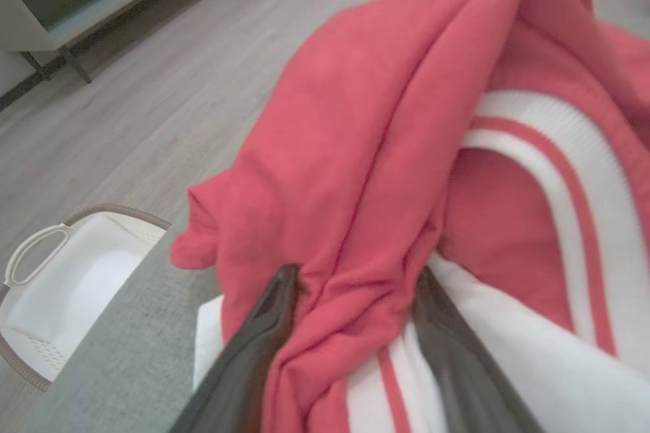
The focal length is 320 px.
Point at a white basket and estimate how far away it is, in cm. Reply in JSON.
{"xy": [77, 273], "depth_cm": 50.2}
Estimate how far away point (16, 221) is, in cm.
77.1
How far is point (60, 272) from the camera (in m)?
0.49
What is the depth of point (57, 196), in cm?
79.7
